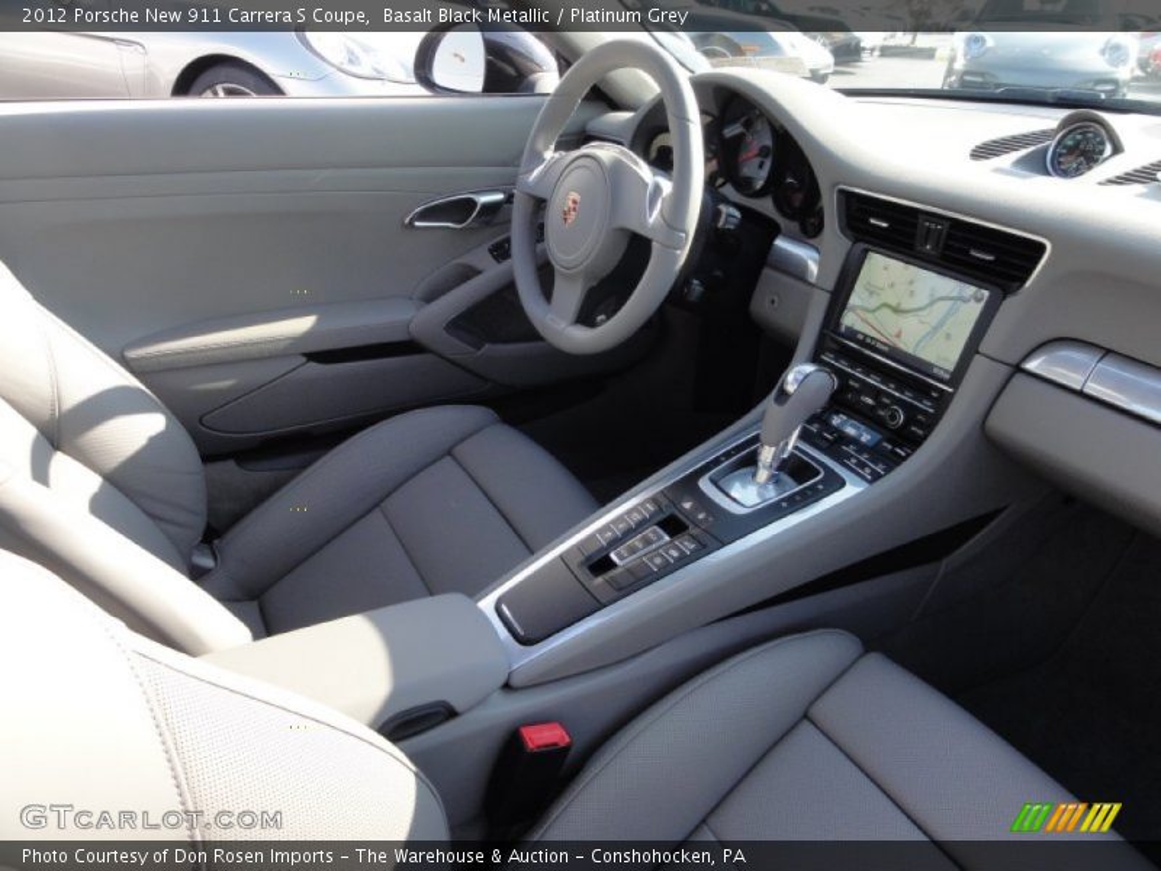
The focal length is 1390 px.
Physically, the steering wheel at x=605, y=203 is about 35.5 centimeters in length.
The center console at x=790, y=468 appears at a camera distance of 147.8 centimeters.
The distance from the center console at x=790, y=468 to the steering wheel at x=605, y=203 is 35.5 centimeters.
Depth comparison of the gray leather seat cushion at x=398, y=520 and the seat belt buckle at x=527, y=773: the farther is the gray leather seat cushion.
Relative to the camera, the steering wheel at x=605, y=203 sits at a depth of 153.8 centimeters.
